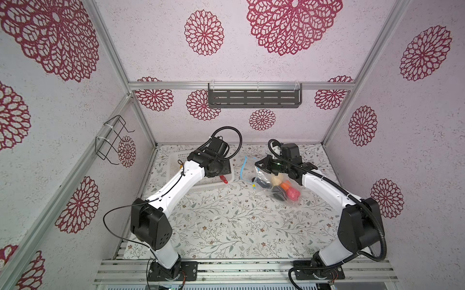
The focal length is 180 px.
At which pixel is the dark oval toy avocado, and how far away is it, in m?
(280, 196), 0.882 m
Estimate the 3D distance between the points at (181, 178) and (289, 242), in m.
0.614
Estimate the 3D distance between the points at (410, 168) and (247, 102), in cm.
73.7
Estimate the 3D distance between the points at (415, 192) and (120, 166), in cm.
127.8
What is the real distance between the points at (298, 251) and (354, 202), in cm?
44.7
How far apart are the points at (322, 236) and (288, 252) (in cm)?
19.1
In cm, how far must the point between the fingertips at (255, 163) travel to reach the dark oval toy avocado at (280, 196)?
20.4
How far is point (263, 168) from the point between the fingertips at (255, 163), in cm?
10.6
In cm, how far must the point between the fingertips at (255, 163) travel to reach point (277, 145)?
13.6
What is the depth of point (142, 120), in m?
1.092
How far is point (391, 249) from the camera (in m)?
0.772
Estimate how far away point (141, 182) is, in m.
1.092
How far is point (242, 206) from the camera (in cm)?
94.4
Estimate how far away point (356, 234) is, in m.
0.448
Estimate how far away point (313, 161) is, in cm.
114.3
